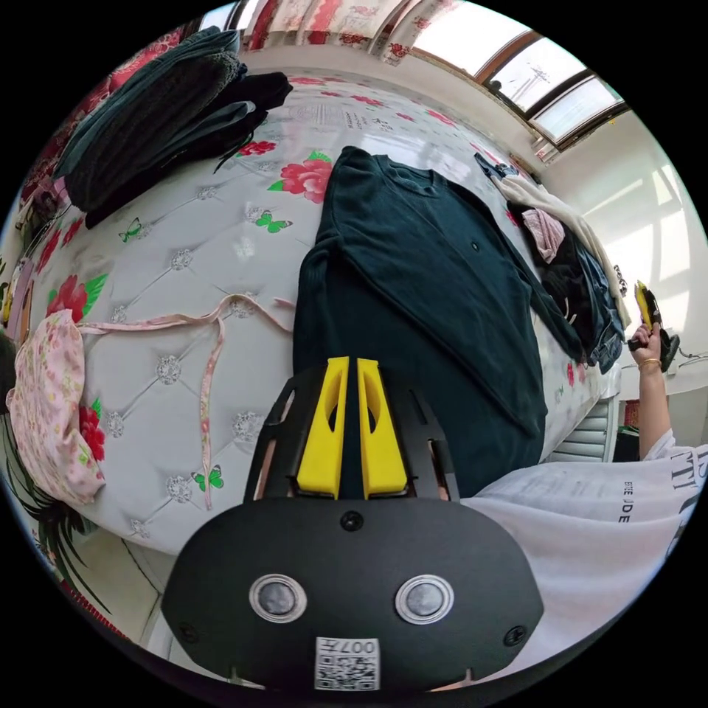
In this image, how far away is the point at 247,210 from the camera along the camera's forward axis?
0.784 feet

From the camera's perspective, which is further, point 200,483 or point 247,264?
point 247,264

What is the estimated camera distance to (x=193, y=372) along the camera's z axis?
7.61 inches

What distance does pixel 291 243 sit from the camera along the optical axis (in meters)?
0.25

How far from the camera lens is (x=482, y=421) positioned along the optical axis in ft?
0.95

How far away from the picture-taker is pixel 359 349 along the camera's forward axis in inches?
9.86

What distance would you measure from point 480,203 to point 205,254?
58.4 centimetres

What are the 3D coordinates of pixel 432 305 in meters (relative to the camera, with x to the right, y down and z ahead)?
(0.111, -0.080, 0.286)

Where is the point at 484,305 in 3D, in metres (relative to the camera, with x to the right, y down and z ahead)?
(0.230, -0.098, 0.322)

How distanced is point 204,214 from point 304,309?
0.801 feet

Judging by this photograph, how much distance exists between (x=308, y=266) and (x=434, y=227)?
266 millimetres

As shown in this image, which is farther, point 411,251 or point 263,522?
point 411,251

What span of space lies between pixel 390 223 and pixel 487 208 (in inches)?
12.45

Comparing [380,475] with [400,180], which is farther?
[400,180]

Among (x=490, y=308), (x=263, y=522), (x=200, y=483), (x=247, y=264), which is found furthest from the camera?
(x=490, y=308)

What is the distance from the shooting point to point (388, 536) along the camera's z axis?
42 millimetres

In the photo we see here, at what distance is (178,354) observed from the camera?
190 mm

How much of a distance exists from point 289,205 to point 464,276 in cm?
31.4

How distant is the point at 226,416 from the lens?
19.8 cm

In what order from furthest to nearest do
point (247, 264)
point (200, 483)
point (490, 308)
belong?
point (490, 308)
point (247, 264)
point (200, 483)

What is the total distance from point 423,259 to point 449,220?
0.16 metres

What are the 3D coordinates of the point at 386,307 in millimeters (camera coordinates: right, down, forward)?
(40, -71, 269)

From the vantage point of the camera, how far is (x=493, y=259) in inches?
14.32
